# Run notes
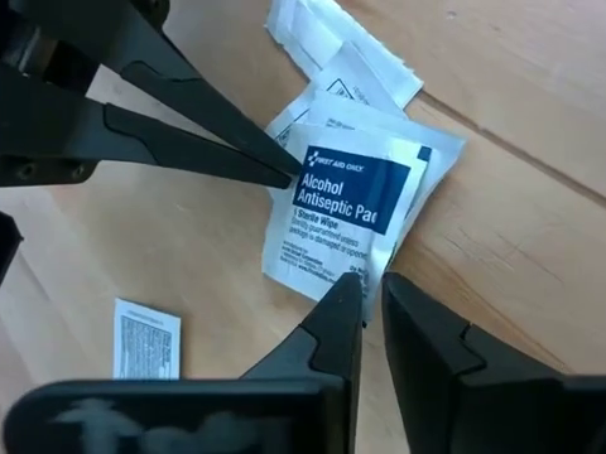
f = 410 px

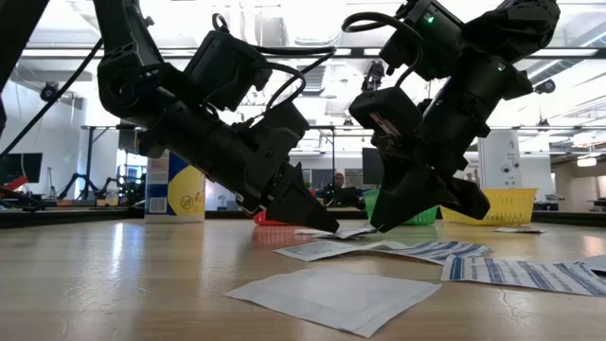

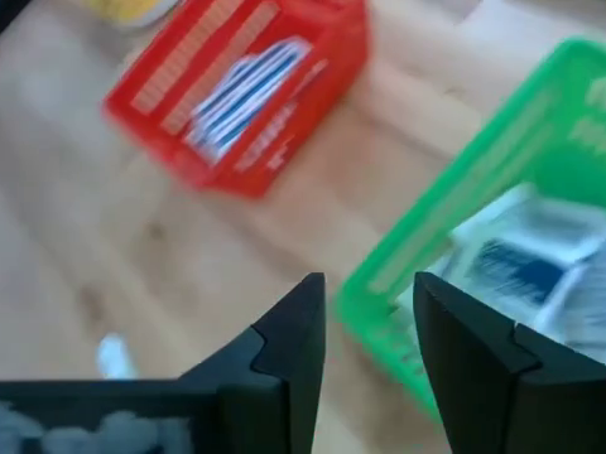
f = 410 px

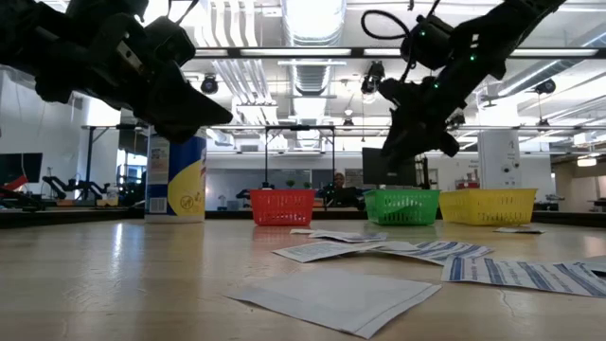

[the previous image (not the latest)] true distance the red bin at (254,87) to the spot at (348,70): 2.7 inches
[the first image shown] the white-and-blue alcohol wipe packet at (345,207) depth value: 4.8 inches
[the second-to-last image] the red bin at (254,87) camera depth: 11.1 inches
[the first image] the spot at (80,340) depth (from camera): 8.2 inches
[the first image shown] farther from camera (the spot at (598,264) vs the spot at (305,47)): the spot at (305,47)
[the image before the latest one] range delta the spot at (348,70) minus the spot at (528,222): 3.1 inches
